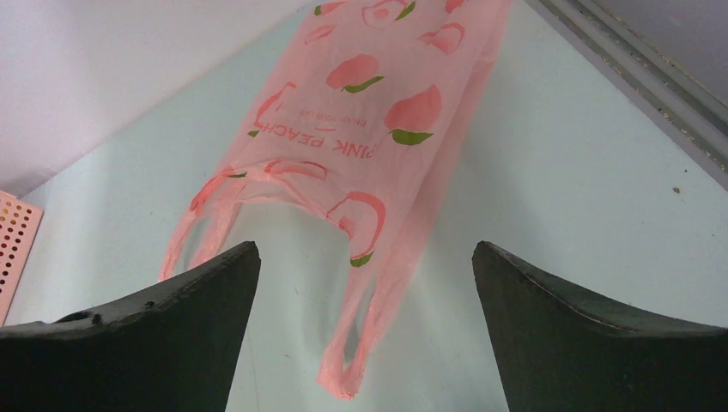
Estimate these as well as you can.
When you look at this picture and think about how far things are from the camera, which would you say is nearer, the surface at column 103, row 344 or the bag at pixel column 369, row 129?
surface at column 103, row 344
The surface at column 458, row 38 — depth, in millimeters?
426
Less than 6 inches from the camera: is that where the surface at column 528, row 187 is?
No
